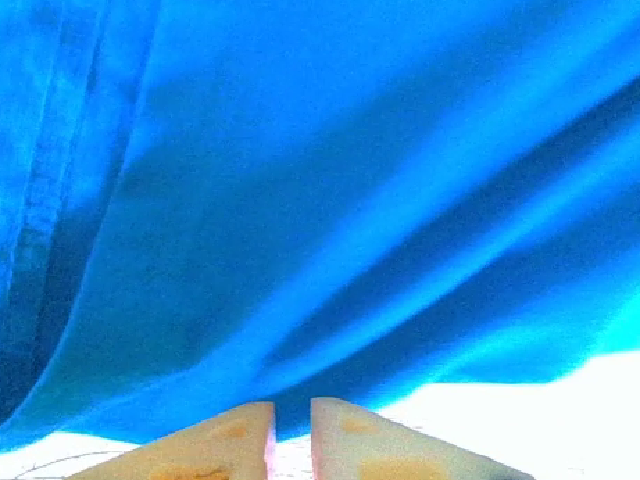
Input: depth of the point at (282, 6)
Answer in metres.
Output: 0.104 metres
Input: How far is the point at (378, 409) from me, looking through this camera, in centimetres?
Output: 13.9 centimetres
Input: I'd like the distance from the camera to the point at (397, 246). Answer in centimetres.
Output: 13.0 centimetres
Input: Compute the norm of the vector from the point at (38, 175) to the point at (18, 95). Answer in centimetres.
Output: 1.4 centimetres
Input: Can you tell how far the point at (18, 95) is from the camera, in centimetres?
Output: 9.0 centimetres
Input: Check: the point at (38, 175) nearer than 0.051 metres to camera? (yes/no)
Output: no
